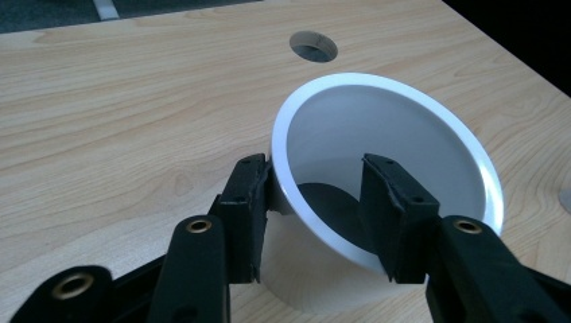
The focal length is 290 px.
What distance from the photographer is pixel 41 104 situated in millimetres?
198

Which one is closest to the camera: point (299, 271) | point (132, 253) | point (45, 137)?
point (299, 271)

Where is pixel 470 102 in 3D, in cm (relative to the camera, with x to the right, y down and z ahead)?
(18.4, -5.9, 28.9)

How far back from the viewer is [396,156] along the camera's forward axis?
0.138 metres

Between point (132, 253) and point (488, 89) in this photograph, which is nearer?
point (132, 253)

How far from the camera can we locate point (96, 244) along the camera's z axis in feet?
0.516

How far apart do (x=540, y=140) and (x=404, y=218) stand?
0.987 feet

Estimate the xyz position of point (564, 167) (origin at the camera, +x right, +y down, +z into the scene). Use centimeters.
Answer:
(25.3, 0.5, 26.3)

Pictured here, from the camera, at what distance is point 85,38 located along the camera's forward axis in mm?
240

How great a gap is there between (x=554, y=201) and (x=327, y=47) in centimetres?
24.0

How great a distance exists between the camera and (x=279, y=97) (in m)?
0.244

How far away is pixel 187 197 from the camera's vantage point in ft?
0.596

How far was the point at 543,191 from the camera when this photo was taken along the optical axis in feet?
0.791

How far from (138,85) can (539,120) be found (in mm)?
378

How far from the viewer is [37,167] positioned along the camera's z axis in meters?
0.174

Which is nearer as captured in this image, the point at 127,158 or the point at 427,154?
the point at 427,154

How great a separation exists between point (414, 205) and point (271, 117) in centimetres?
17.2

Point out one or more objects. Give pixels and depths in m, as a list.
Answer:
- cup (403, 94): 0.113 m
